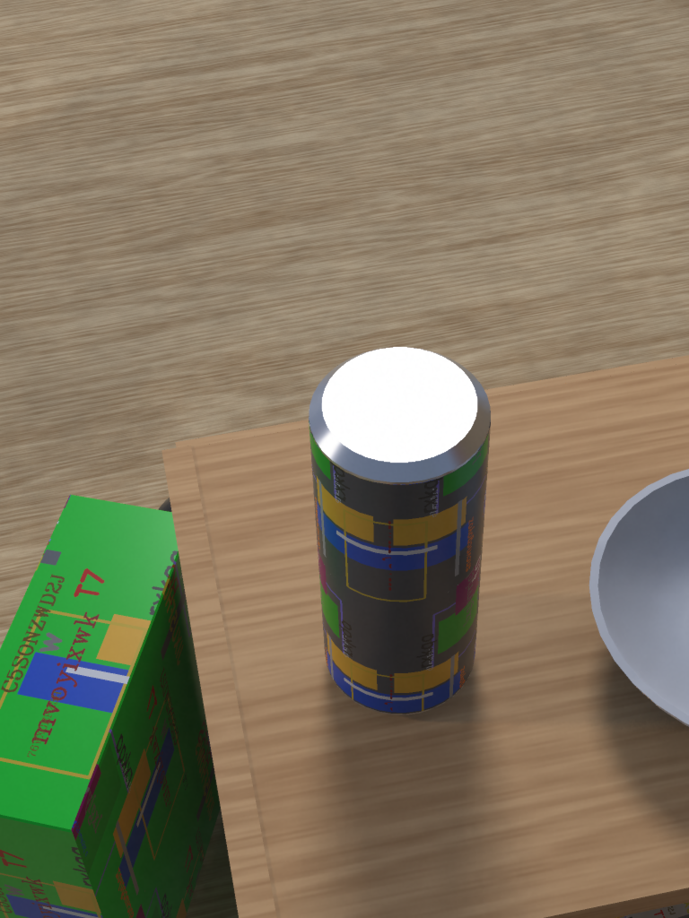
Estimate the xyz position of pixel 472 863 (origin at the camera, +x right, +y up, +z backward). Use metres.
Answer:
(0.041, -0.131, -0.494)

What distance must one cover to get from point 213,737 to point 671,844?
0.513 feet

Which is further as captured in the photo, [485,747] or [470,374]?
[485,747]

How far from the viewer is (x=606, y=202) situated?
207.8cm

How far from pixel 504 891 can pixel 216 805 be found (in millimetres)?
359

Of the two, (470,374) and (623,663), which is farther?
(623,663)

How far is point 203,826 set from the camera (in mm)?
799

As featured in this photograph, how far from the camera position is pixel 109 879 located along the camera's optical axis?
64.4cm

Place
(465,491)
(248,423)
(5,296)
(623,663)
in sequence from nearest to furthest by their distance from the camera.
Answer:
1. (465,491)
2. (623,663)
3. (248,423)
4. (5,296)

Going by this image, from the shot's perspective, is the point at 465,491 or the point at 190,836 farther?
the point at 190,836

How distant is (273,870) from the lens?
49.4 centimetres

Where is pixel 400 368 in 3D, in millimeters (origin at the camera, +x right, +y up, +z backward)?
(17, 27, -452)

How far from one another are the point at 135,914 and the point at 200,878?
11.7cm

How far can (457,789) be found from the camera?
0.511 m

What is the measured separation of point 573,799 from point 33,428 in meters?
1.416

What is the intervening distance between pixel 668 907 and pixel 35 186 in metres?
1.613

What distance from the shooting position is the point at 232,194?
6.925ft

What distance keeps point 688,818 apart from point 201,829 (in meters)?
0.357

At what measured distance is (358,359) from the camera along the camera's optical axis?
1.492 feet

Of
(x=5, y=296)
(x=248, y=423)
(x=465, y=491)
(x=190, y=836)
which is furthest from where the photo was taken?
(x=5, y=296)

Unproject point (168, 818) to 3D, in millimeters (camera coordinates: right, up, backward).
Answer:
(-83, -170, -724)

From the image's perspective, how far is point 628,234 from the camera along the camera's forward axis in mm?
2035

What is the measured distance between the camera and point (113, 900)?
654 mm
